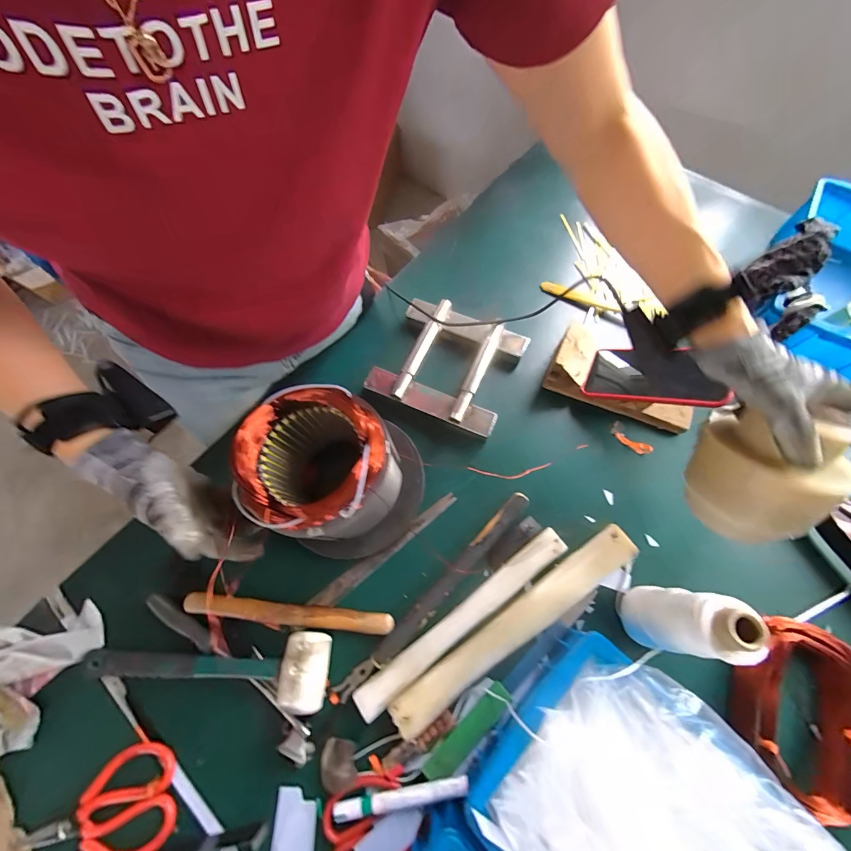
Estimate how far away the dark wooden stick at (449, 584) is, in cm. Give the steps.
Endpoints: (526, 496), (376, 664)
Physical size ≈ 28.1 cm
Apparent size = √((526 - 376)² + (664 - 496)²) = 225 px
Focal length ≈ 360 px
Depth = focal length × physical size / apparent size = 360 × 28.1 / 225 = 45.0 cm
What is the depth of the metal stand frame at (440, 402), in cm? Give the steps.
Endpoints: (370, 370), (495, 424)
Physical size ≈ 20.8 cm
Apparent size = √((495 - 370)² + (424 - 370)²) = 136 px
Depth = focal length × physical size / apparent size = 360 × 20.8 / 136 = 55.1 cm
